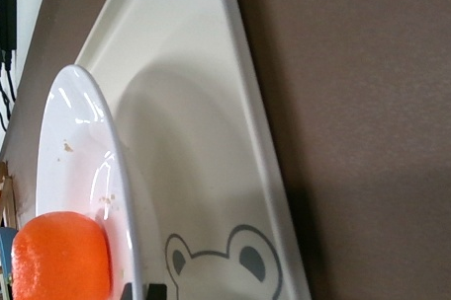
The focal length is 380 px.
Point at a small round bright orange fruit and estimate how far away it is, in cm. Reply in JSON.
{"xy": [61, 261], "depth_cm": 22.1}
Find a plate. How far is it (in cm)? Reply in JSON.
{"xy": [81, 176], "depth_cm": 27.7}
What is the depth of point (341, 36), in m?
0.120
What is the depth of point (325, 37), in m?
0.125
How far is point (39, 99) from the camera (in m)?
0.554
